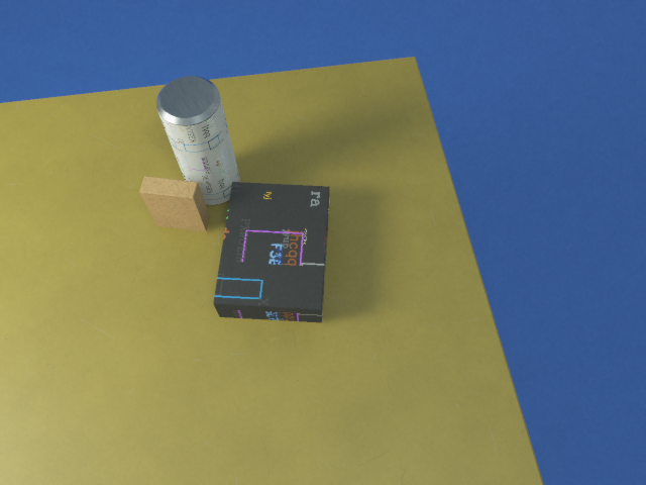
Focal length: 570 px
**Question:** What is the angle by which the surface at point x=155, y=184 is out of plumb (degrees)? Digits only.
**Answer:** 90

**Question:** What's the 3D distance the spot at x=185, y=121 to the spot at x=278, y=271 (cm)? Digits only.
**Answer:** 14.9

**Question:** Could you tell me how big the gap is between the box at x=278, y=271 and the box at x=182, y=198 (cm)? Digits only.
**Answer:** 2.4

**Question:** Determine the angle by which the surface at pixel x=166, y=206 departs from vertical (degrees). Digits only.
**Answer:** 0

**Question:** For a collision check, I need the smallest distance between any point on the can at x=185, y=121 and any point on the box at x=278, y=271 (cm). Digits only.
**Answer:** 0.4

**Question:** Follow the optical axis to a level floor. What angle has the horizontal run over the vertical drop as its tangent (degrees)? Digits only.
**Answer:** 27

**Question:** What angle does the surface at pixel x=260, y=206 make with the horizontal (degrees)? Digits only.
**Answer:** 0

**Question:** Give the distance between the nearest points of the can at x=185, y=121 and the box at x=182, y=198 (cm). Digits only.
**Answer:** 1.1

